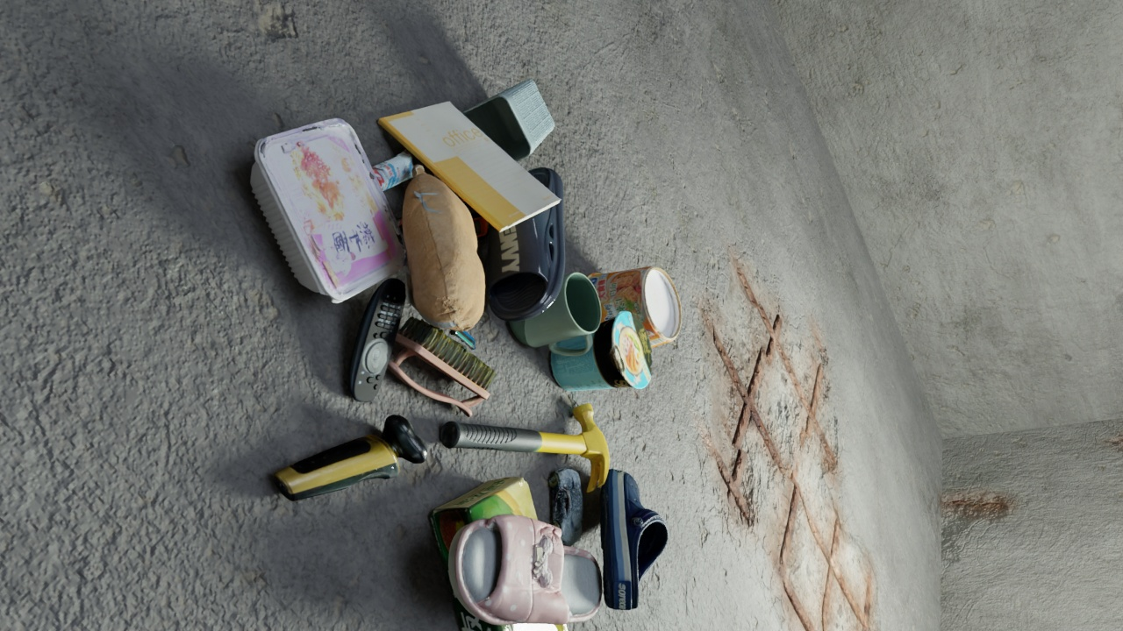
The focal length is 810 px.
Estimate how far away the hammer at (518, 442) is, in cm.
104.6
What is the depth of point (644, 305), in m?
1.217
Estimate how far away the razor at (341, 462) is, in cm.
80.2
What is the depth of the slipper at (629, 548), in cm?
107.9
